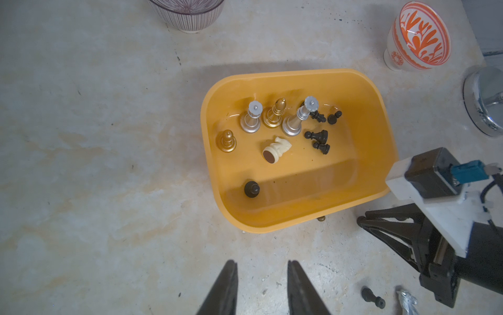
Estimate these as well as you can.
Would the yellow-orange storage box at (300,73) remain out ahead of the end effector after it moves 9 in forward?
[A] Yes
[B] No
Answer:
B
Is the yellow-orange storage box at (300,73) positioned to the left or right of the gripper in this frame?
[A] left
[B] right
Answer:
B
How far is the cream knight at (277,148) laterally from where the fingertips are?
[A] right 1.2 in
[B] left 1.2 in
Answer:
A
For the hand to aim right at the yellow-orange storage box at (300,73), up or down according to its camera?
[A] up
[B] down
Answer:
A
